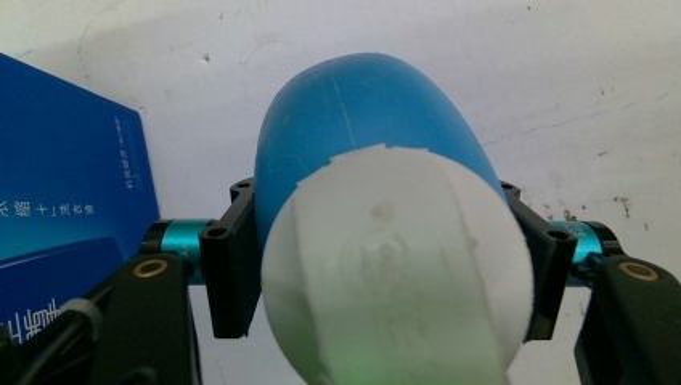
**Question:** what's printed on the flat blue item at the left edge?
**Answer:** It has light-coloured Chinese characters on it.

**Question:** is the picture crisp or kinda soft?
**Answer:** It's a bit soft, with fine detail smeared.

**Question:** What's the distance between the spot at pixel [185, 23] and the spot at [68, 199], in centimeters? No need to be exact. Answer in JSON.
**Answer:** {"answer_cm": 15}

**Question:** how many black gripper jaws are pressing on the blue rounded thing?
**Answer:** two

